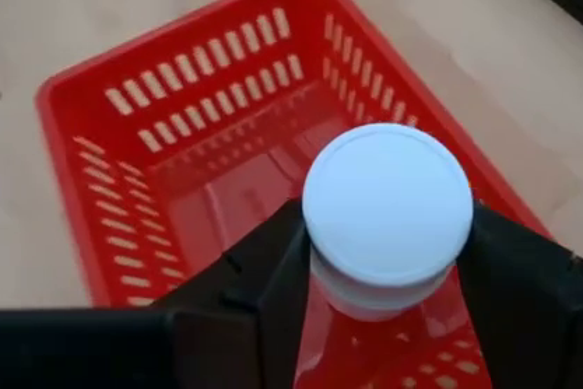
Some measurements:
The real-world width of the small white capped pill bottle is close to 3.4 cm.
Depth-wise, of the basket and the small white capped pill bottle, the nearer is the small white capped pill bottle.
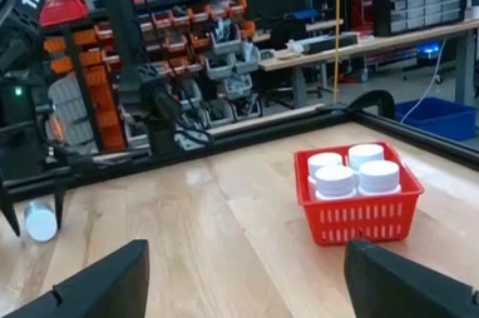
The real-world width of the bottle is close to 4.4 cm.
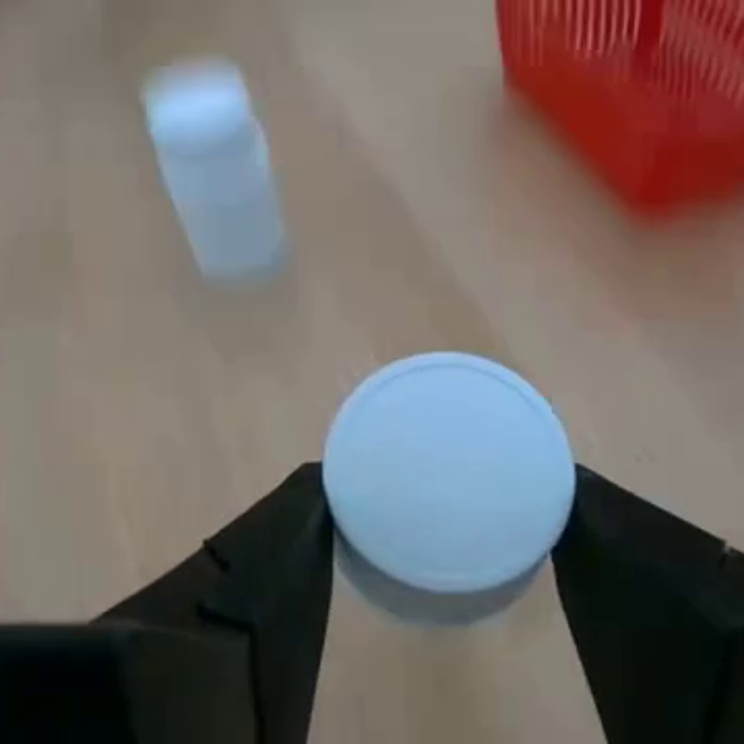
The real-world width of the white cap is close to 3.5 cm.
